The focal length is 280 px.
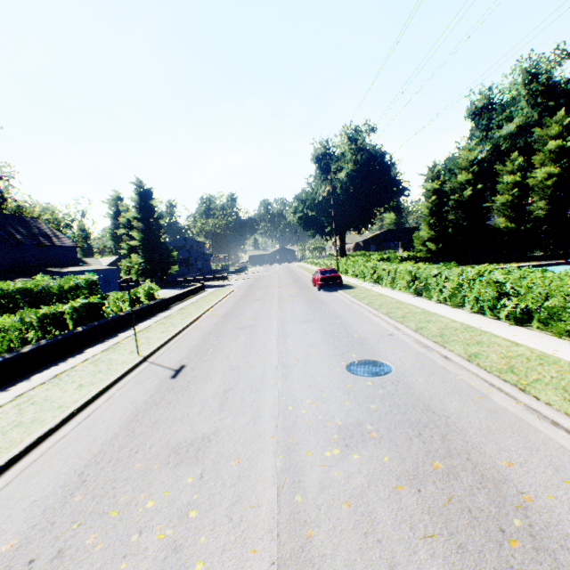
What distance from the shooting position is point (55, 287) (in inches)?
559

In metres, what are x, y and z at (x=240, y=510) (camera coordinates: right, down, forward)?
(-0.53, 2.70, 3.41)

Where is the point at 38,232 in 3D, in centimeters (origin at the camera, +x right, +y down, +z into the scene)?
(-3159, -680, 3656)

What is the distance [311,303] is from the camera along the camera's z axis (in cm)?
1709

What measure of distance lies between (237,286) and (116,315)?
60.7 ft

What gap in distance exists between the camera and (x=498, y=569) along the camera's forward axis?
8.43 ft

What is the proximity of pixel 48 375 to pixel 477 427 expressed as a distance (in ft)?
35.6

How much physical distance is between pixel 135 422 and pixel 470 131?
6286 centimetres

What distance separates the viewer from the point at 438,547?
280cm

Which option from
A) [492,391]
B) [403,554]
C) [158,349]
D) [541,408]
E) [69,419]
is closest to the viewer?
[403,554]

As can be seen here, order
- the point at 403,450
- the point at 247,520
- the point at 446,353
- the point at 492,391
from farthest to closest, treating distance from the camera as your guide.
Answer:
the point at 446,353 → the point at 492,391 → the point at 403,450 → the point at 247,520

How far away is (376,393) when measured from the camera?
19.3ft

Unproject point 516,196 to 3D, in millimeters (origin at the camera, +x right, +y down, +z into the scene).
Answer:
(27166, -10416, 33500)

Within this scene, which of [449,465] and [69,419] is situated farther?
[69,419]

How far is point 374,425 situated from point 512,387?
2890 mm

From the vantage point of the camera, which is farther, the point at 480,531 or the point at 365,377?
the point at 365,377

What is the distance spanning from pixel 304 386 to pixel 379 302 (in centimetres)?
969

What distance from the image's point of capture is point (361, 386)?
6191 millimetres

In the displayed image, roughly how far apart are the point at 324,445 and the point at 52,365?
9.62m

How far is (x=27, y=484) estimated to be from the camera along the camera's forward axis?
4191 mm

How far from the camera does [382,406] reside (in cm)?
536

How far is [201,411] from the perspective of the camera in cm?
577
